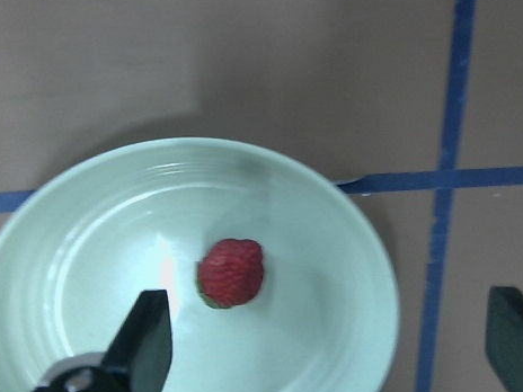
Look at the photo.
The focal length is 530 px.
How much is the width of the strawberry at (229, 276)? Reply in plain English. Answer: A grasp on the strawberry at (229, 276) requires a jaw opening of about 30 millimeters.
